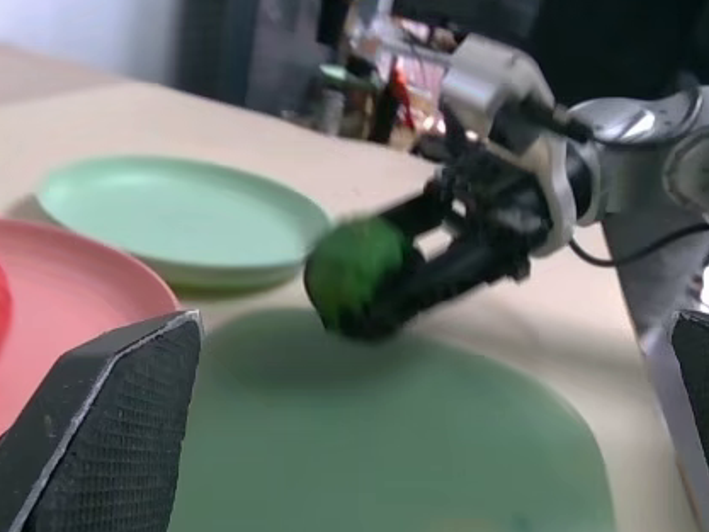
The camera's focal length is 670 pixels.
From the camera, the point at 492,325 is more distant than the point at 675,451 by 89 mm.
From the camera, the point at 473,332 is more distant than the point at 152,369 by 333 mm.
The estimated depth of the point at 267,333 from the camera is 361 mm.
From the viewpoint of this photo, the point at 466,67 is 297 mm away.
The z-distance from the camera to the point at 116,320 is 332 mm.
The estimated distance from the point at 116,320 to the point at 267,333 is 77 mm.
